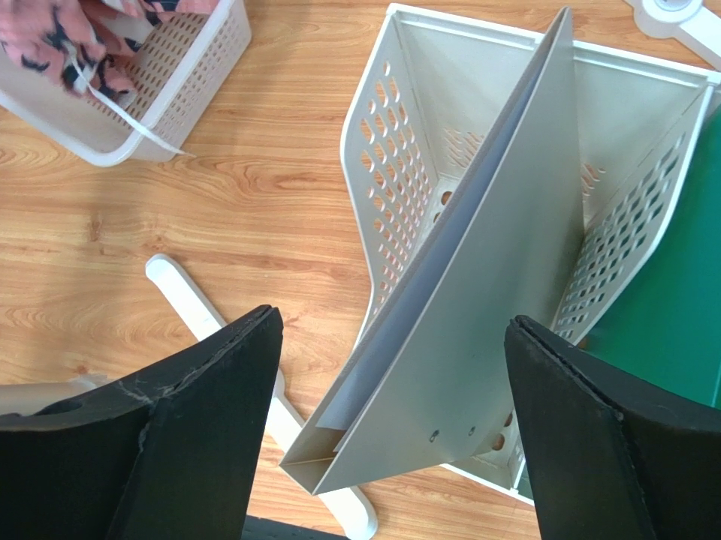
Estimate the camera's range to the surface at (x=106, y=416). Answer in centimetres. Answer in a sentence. The distance between the lens and the surface at (x=106, y=416) is 7.1 centimetres.
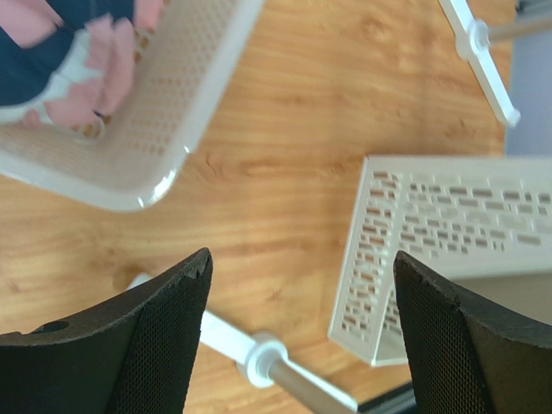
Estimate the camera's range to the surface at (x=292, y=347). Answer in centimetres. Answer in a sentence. The distance between the lens and the surface at (x=292, y=347) is 48.8 centimetres.
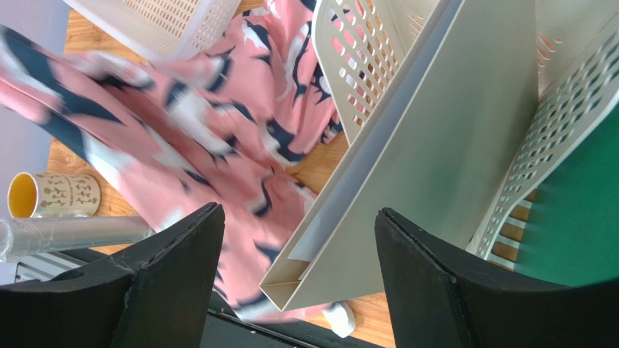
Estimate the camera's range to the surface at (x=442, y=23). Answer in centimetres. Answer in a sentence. The distance between the lens and the surface at (x=442, y=23) is 15.8 centimetres.
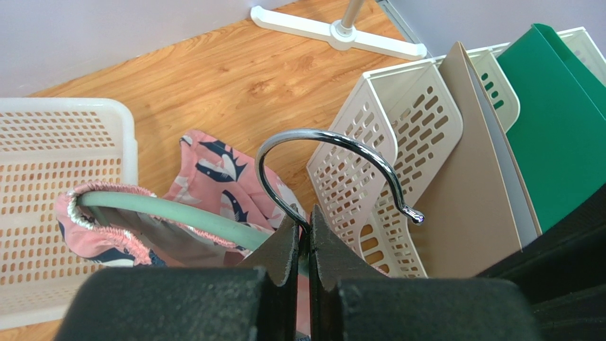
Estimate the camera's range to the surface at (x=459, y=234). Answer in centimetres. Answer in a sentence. The distance between the lens and the surface at (x=459, y=234) is 33.9 centimetres.
